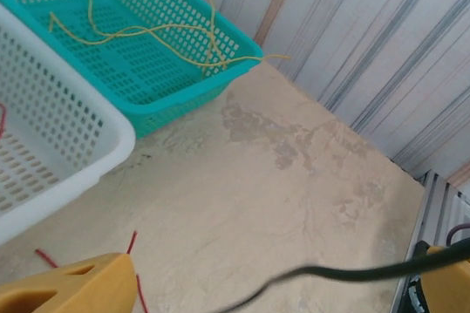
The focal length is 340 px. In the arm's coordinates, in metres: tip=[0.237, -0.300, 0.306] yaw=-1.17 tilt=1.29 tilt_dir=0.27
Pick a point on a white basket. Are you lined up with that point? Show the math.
White basket: pixel (65, 137)
Spot straight below the gripper: below the image
Gap right in the image ≈ -0.139 m
Gap up in the image ≈ 0.218 m
Image right, in the arm's axes = (cos(yaw), sin(yaw)) = (cos(-1.17), sin(-1.17)) = (0.390, -0.921)
Image up, in the arm's axes = (-sin(yaw), cos(yaw)) = (0.921, 0.390)
Move = gap right · image right + gap up · image up = -0.139 · (0.390, -0.921) + 0.218 · (0.921, 0.390) = (0.147, 0.213) m
New position = tip + move = (0.237, -0.300) + (0.147, 0.213) = (0.384, -0.087) m
Length of the move = √(0.147² + 0.213²) = 0.259 m
Lined up (within 0.02 m)? 0.259 ≥ 0.02, so no
